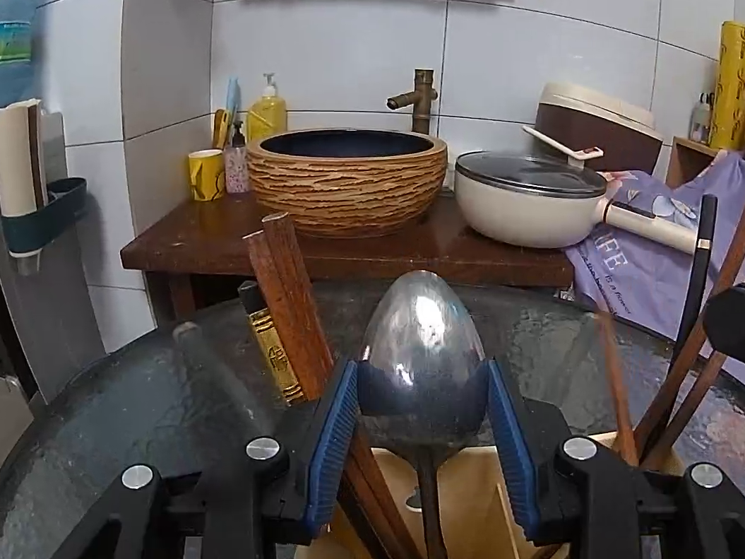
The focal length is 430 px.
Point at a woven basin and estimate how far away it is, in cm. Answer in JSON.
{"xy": [347, 178], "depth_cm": 64.6}
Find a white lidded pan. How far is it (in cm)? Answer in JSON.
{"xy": [529, 203], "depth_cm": 66.4}
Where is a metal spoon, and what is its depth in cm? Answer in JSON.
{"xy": [421, 332], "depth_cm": 11.7}
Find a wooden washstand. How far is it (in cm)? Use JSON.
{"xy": [200, 241], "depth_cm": 68.5}
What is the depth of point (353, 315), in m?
0.518
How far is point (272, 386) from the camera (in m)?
0.386
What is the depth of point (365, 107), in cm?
101.0
